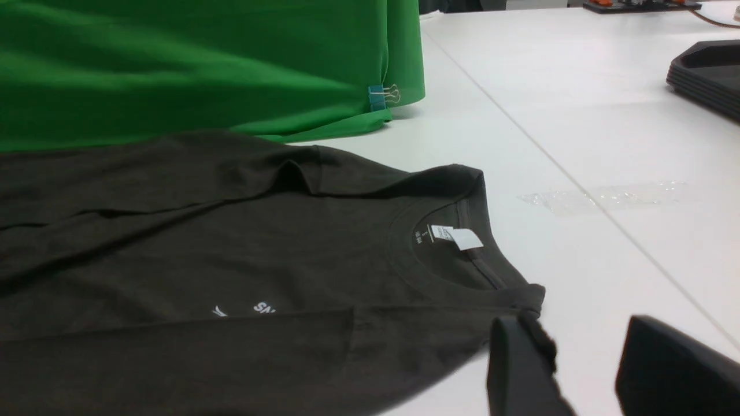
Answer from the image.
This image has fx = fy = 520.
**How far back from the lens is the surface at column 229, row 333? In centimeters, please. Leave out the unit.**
36.6

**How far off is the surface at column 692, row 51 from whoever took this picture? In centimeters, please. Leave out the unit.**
79.2

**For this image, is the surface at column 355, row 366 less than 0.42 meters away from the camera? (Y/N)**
Y

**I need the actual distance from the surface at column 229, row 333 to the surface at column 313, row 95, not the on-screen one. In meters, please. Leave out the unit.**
0.355

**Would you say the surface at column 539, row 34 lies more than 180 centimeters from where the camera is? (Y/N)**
N

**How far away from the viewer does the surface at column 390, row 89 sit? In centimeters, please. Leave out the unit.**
65.5

